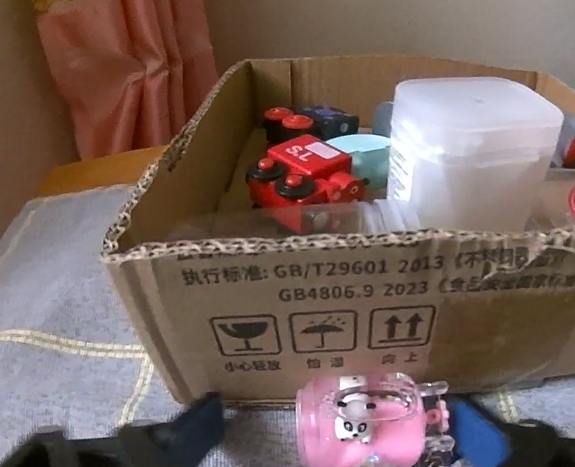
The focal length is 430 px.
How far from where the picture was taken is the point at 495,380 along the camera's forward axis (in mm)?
144

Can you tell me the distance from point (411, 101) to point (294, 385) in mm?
110

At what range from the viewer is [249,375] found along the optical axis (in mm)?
142

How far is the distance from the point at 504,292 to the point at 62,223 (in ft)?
0.914

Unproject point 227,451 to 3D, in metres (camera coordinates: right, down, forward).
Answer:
(-0.024, 0.079, 0.142)

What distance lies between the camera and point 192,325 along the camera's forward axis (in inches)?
5.03

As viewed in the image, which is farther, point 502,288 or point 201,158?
point 201,158

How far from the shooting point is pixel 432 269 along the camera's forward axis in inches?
4.44

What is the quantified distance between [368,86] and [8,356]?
1.000 ft

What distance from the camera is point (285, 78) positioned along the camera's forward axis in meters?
0.320

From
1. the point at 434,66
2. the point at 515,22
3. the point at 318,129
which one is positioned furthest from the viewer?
the point at 515,22

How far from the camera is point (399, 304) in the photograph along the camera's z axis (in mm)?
120

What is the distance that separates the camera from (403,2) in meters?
0.710

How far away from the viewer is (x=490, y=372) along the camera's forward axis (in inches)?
5.54

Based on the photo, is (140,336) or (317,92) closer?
(140,336)

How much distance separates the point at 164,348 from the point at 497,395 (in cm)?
12.9

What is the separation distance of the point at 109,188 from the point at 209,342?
22.1cm

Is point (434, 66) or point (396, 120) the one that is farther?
point (434, 66)

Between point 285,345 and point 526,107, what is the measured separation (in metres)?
0.126

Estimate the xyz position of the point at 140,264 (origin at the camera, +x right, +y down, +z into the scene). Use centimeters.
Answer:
(-4.1, 0.7, 11.4)

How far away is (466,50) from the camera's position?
740mm

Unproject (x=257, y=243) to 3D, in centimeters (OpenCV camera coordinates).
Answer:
(-0.8, 0.2, 11.3)

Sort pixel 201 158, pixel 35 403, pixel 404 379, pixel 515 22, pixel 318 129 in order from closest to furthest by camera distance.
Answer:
pixel 404 379 → pixel 35 403 → pixel 201 158 → pixel 318 129 → pixel 515 22
